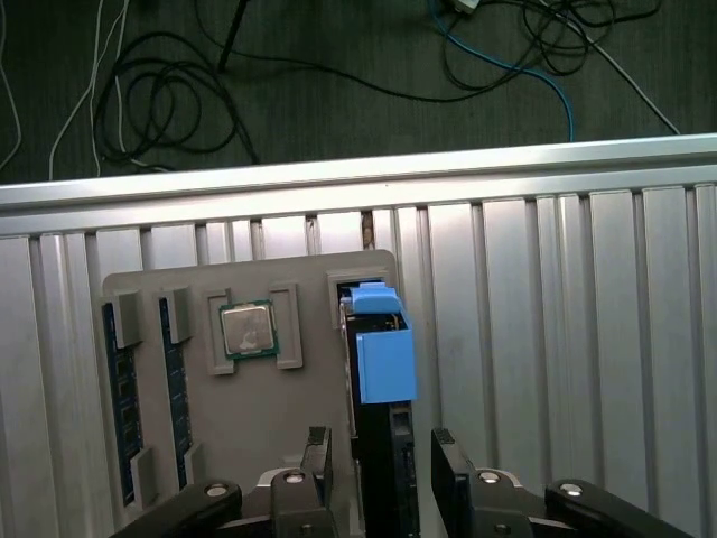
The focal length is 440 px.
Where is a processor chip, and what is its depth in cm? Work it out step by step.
Pixel: (248, 322)
Edges: (245, 302), (252, 356)
Span in the image = √((252 - 245)² + (356 - 302)²) = 54 px
Real span ≈ 3.7 cm
Distance from the camera = focal length × real span / span in the image = 440 × 3.7 / 54 = 30.1 cm
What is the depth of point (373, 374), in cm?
16.3
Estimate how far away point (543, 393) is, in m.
0.327
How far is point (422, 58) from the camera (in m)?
1.144
